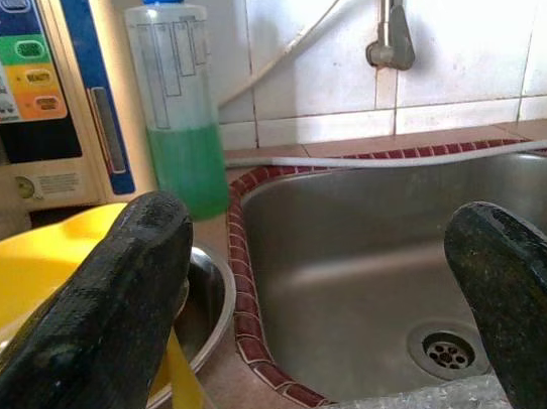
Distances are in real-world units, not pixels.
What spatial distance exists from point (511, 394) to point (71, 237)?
0.24 meters

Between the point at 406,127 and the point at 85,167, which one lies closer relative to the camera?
the point at 85,167

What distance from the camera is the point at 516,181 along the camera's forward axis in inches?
19.07

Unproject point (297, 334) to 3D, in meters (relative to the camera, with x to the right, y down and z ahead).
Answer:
(0.025, 0.139, 0.430)

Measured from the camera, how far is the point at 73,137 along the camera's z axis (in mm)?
320

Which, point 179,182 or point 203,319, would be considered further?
point 179,182

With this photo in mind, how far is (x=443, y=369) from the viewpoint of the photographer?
1.265 ft

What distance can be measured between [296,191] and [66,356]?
412 millimetres

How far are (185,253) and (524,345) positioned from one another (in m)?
0.07

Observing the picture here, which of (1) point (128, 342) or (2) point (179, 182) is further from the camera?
(2) point (179, 182)

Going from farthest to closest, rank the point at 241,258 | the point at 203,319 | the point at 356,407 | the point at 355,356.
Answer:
the point at 355,356 > the point at 241,258 > the point at 203,319 > the point at 356,407

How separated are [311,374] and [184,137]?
249 mm

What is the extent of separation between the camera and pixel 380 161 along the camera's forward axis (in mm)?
465

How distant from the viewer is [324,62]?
0.50 metres

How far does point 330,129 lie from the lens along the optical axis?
0.54m

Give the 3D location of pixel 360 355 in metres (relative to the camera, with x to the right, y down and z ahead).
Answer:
(0.089, 0.153, 0.407)

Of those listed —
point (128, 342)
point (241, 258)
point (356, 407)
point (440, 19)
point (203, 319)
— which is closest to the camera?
point (128, 342)

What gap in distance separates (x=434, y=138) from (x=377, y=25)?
0.16 meters

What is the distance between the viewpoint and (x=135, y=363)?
0.237 ft

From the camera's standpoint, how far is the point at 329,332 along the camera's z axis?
0.43m

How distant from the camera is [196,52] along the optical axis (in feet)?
1.00

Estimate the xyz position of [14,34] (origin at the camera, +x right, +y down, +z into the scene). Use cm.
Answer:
(-17.9, -11.8, 28.5)

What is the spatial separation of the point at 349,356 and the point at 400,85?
1.136 ft
